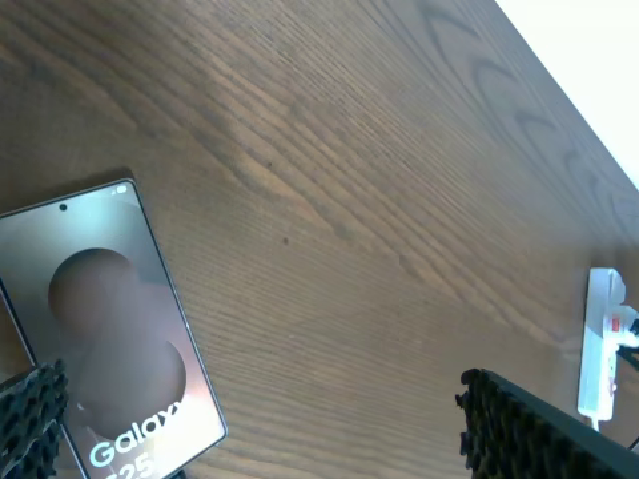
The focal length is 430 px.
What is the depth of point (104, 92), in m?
0.24
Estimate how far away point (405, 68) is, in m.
0.39
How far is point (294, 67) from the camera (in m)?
0.32
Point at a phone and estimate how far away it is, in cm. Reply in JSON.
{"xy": [68, 248], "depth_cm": 21.2}
